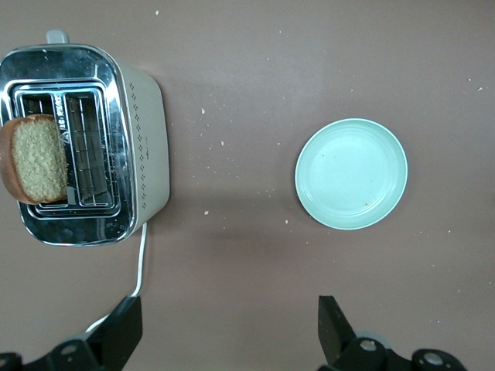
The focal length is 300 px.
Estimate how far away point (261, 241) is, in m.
0.57
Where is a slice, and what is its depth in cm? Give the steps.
Position in the image: (33, 164)
Opposite edges: (33, 115), (33, 203)
Size in the image = 203 − 115 = 88 px
Physical size ≈ 10.3 cm
Distance = focal length × physical size ÷ size in the image = 300 × 10.3 ÷ 88 = 35.1 cm
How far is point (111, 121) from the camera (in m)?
0.35
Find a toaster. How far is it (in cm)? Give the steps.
Position in the image: (105, 104)
Opposite edges: (75, 44), (95, 244)
Size in the image = √((95 − 75)² + (244 − 44)²) = 201 px
Physical size ≈ 24.0 cm
Distance = focal length × physical size ÷ size in the image = 300 × 24.0 ÷ 201 = 35.8 cm
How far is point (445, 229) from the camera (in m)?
0.56
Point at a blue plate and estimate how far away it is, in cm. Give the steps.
Position in the image: (351, 168)
Opposite edges: (295, 173), (407, 173)
Size in the image = 407 − 295 = 112 px
Physical size ≈ 19.6 cm
Distance = focal length × physical size ÷ size in the image = 300 × 19.6 ÷ 112 = 52.5 cm
